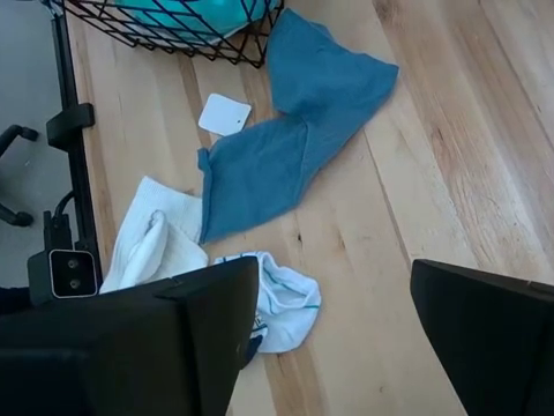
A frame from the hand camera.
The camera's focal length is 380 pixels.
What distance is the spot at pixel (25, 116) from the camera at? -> 67.4 in
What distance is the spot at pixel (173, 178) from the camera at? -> 14.2 in
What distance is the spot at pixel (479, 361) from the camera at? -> 2.9 in
